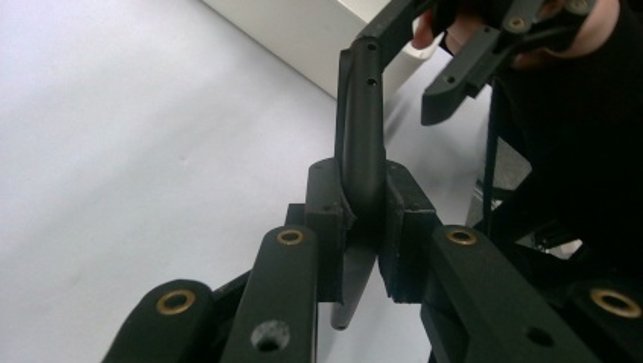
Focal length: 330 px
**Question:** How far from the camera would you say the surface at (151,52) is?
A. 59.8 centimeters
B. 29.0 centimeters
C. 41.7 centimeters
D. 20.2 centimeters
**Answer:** B

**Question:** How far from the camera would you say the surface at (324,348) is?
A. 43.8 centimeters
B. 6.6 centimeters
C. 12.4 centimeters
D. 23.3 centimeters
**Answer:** D

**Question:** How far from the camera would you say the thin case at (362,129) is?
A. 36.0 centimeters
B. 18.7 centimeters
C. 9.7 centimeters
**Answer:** C

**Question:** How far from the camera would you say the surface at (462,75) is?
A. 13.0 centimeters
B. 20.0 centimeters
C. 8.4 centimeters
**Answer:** A

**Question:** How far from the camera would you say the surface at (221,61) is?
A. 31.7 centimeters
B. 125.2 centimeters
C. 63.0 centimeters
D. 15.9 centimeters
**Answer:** A

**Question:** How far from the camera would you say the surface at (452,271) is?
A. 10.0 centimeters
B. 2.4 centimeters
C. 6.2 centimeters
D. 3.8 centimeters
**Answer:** C

